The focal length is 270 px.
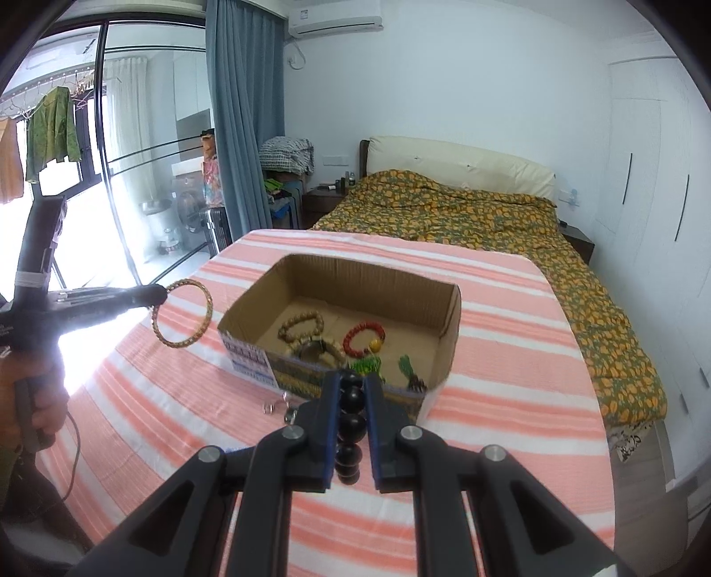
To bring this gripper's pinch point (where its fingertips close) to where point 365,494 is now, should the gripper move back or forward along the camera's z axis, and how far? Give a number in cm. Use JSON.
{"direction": "forward", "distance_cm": 10.8}

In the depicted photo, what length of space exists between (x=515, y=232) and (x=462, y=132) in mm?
1002

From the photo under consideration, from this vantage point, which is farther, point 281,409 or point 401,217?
point 401,217

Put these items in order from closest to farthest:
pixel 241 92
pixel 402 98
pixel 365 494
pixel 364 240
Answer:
pixel 365 494, pixel 364 240, pixel 241 92, pixel 402 98

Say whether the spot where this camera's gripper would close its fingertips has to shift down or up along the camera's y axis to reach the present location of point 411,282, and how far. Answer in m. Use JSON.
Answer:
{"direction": "up", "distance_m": 0.073}

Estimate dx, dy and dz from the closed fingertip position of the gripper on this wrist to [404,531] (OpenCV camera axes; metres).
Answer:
(0.052, 0.187, 0.070)

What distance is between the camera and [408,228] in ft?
5.213

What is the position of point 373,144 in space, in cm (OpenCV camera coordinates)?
(19.0, -140.1, 205.1)

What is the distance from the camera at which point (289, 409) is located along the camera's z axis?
31.7 centimetres

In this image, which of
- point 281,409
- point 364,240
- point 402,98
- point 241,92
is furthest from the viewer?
point 402,98

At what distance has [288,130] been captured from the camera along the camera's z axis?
225.4cm

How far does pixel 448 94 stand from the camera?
165.5 cm

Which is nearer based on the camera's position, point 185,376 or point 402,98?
point 185,376

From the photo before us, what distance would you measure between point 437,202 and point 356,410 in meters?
2.037

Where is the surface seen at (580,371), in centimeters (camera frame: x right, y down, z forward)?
(38.8, 11.0, 33.0)

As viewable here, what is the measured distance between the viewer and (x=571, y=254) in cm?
133.8

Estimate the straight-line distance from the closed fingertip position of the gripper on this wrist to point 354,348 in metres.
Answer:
0.278

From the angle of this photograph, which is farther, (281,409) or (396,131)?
(396,131)

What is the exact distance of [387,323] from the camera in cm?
44.8

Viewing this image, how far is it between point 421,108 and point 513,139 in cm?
83.4

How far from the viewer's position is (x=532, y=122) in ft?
5.025

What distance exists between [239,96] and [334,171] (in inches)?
48.39

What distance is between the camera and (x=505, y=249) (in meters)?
1.393

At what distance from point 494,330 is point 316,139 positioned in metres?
2.518

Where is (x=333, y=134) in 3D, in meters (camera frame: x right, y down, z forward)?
(-0.167, -1.605, 2.175)

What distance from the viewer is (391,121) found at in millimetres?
1955

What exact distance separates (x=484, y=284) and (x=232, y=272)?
22.78 inches
